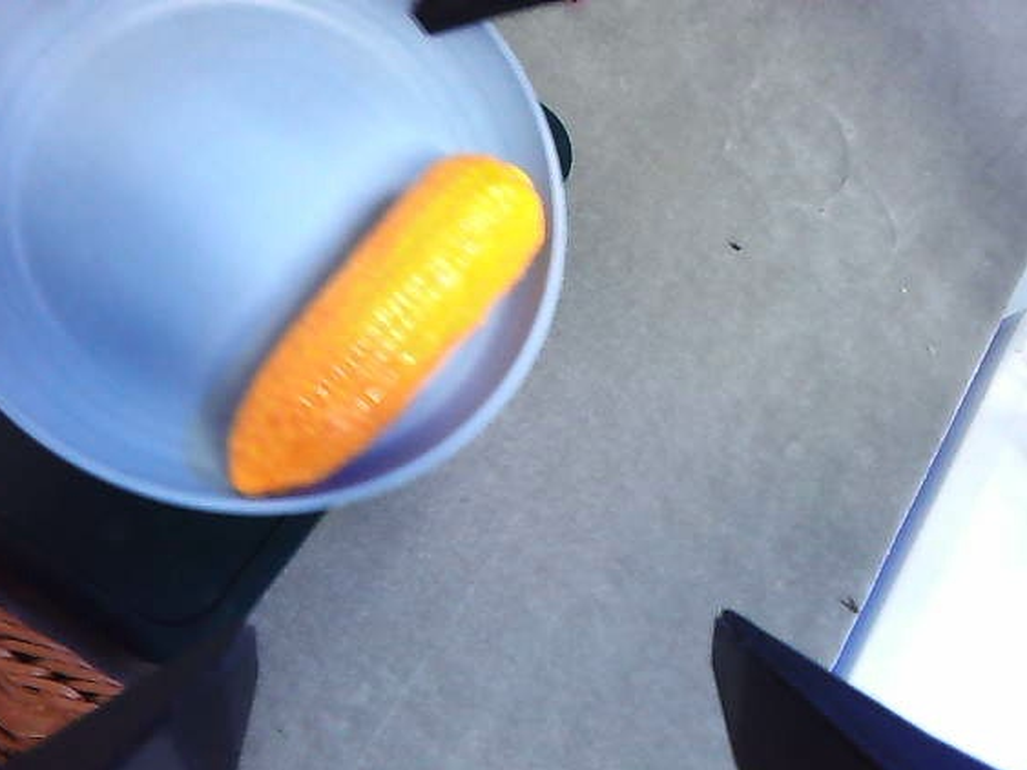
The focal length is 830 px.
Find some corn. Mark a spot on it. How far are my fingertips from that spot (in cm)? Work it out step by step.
Where the fingertips would meet: pixel (494, 638), depth ≈ 12.3 cm
Corn: pixel (420, 283), depth ≈ 25.9 cm
Forward = object depth - fingertip depth = 25.9 - 12.3 = 13.6 cm
Right of the fingertips ≈ -2.2 cm
Down from the fingertips ≈ -7.8 cm
Straight-line distance = √(forward² + right² + down²) = √(13.6² + (-2.2)² + (-7.8)²) = 15.8 cm
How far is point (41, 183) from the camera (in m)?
0.261
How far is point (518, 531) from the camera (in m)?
0.328
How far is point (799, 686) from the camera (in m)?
0.096
